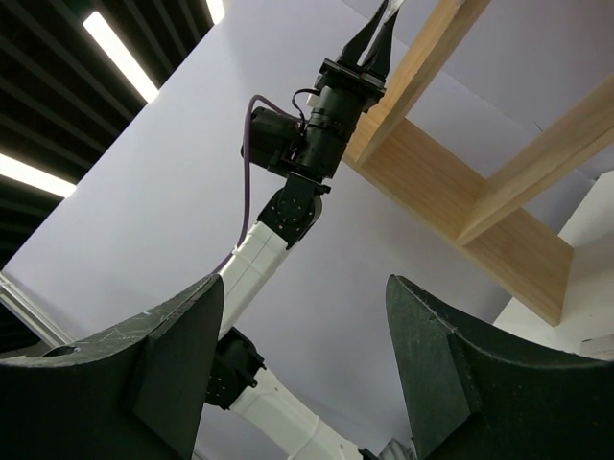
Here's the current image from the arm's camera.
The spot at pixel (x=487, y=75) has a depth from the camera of 82.9 cm.
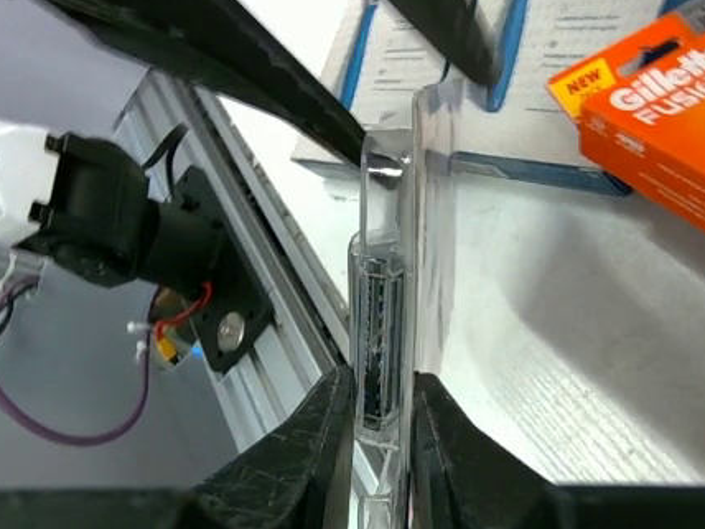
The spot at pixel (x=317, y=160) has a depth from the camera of 42.5 cm.
